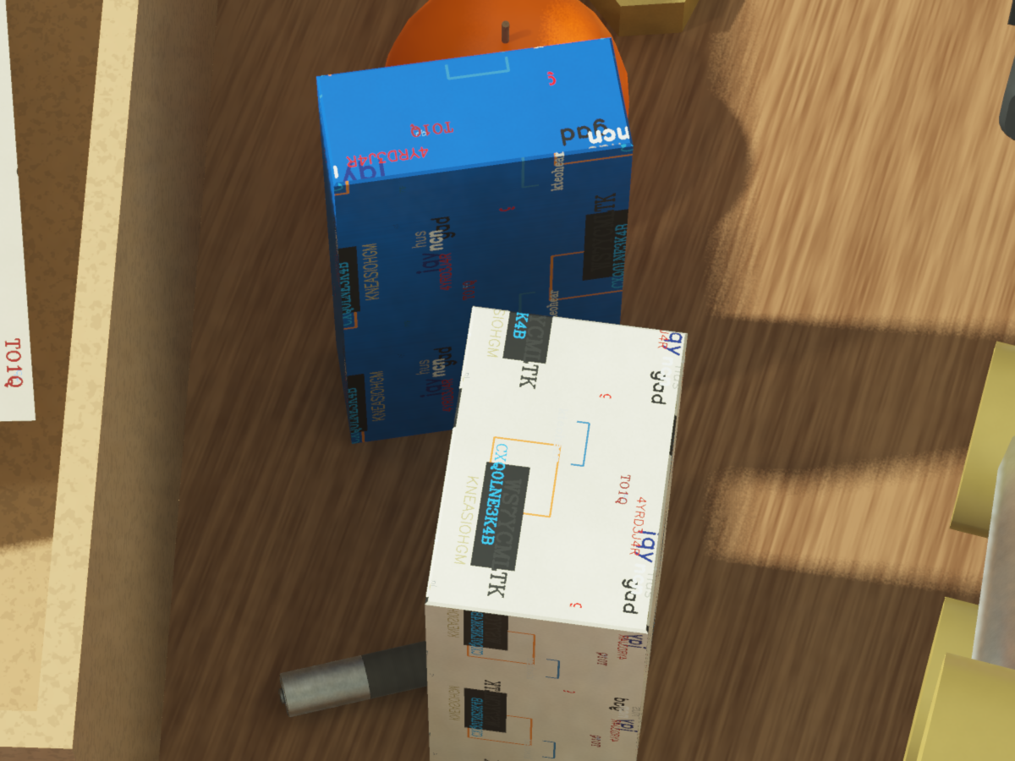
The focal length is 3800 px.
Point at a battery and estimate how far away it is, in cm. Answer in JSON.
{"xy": [353, 679], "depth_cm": 120.9}
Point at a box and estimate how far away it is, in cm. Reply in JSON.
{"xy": [467, 214], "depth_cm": 113.1}
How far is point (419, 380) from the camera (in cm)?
122.5
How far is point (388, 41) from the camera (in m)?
1.33
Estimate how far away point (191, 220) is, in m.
1.26
